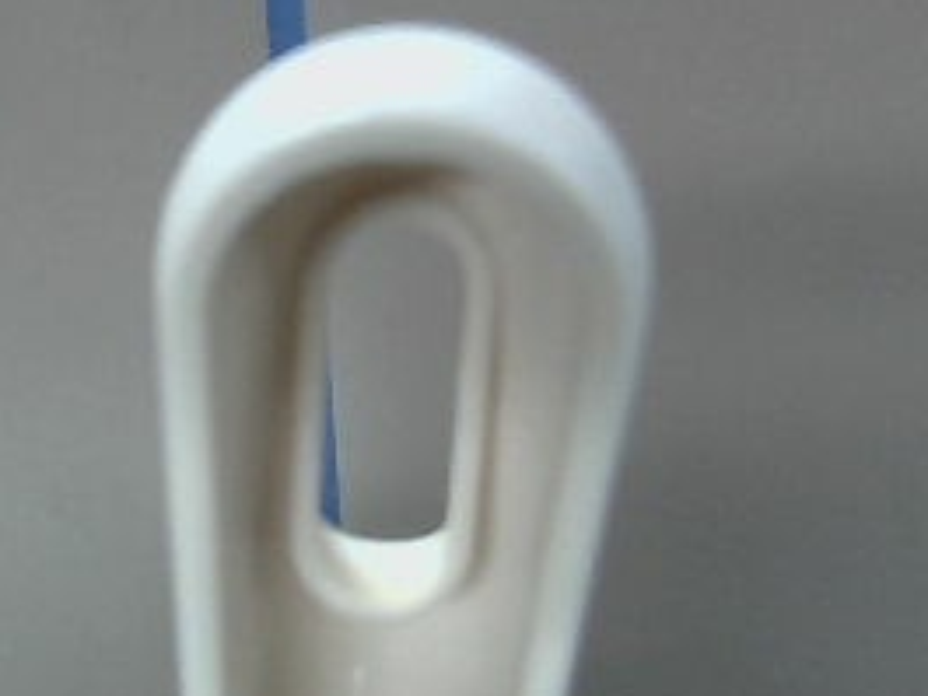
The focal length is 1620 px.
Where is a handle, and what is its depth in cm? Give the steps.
Location: (372, 680)
Endpoints: (175, 584), (579, 624)
Size in the image = √((579 − 175)² + (624 − 584)²) = 406 px
Real size ≈ 3.2 cm
Depth = focal length × real size ÷ size in the image = 1620 × 3.2 ÷ 406 = 12.8 cm
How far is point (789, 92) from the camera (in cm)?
40.4
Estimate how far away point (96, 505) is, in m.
0.405
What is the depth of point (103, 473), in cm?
40.5
